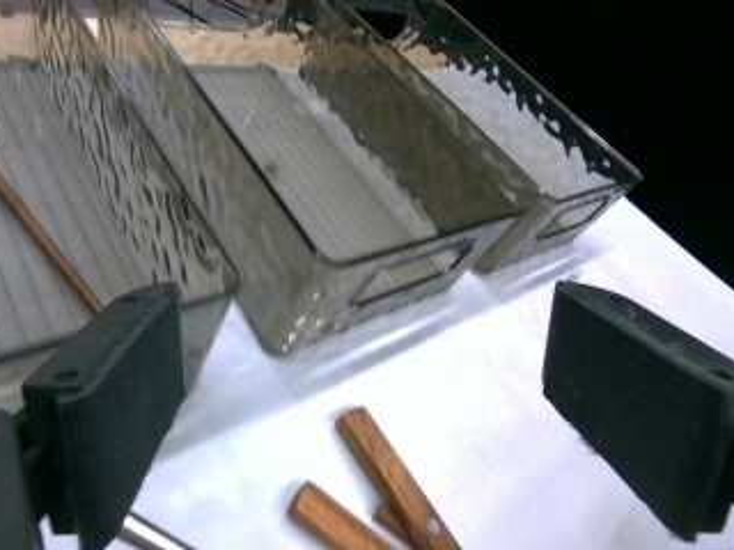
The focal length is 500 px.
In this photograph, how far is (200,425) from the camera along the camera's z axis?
21.1cm

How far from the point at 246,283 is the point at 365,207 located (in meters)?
0.139

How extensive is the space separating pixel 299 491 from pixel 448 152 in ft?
0.734

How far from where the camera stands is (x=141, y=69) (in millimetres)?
275

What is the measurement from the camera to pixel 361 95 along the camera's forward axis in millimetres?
382

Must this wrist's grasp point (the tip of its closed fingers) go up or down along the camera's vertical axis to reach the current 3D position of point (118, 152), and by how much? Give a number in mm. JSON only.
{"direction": "up", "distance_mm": 67}

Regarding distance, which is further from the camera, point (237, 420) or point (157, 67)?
point (157, 67)

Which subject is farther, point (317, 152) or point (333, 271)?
point (317, 152)

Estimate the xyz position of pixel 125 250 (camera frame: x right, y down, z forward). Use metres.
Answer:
(-0.124, -0.012, 0.246)

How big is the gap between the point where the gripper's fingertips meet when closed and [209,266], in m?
0.094

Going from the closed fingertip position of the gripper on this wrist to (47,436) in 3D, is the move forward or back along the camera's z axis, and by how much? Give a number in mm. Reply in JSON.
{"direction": "back", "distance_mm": 53}

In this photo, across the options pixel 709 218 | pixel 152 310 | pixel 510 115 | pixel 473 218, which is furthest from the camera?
pixel 709 218

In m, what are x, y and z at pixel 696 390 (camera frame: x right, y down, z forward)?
(0.044, 0.016, 0.071)

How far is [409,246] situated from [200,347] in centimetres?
10.1

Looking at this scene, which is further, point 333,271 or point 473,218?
point 473,218

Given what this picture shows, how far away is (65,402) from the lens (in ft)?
0.190

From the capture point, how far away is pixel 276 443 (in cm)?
22.1

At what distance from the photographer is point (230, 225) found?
0.795ft

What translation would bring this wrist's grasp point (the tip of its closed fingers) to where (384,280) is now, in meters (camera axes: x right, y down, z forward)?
(0.009, -0.004, 0.173)

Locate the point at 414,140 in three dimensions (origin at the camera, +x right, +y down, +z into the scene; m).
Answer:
(0.032, -0.093, 0.348)

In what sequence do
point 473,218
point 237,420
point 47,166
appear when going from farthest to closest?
point 473,218 > point 47,166 > point 237,420

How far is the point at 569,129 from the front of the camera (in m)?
0.444

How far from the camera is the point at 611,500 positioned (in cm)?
28.7

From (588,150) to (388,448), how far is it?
32.9 centimetres

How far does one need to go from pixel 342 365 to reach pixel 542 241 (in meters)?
0.199

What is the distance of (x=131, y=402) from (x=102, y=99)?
0.686 feet

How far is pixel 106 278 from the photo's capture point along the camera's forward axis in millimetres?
231
